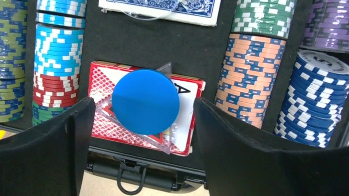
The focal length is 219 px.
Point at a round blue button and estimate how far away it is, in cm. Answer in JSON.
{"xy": [145, 101], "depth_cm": 15.7}
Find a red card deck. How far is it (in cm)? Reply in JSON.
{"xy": [102, 86], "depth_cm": 17.7}
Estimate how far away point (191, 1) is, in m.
0.158
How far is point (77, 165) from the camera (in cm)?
11.1
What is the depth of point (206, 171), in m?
0.122
